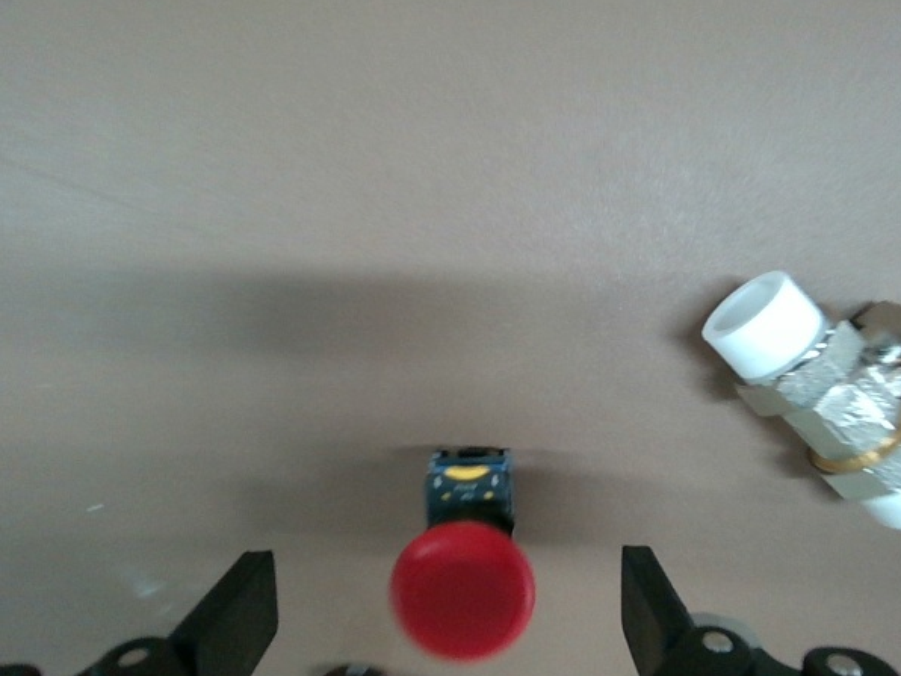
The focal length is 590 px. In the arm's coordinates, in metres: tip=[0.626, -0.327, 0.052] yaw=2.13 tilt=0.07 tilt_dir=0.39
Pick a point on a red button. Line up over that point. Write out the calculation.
Red button: at (464, 589)
Going straight down, the gripper lands at: (451, 562)
Offset right in the image ~ 0.004 m
Offset up in the image ~ 0.000 m
Image right, in the arm's axes = (cos(yaw), sin(yaw)) = (cos(2.13), sin(2.13)) = (-0.531, 0.848)
Image up, in the arm's axes = (-sin(yaw), cos(yaw)) = (-0.848, -0.531)
Move = offset right * image right + offset up * image up = 0.004 * (-0.531, 0.848) + 0.000 * (-0.848, -0.531) = (-0.002, 0.003) m
New position = tip + move = (0.626, -0.327) + (-0.002, 0.003) = (0.624, -0.324) m
Length of the move = sqrt((-0.002)**2 + 0.003**2) = 0.004 m
Lined up already (within 0.02 m)? 0.004 < 0.02, so yes
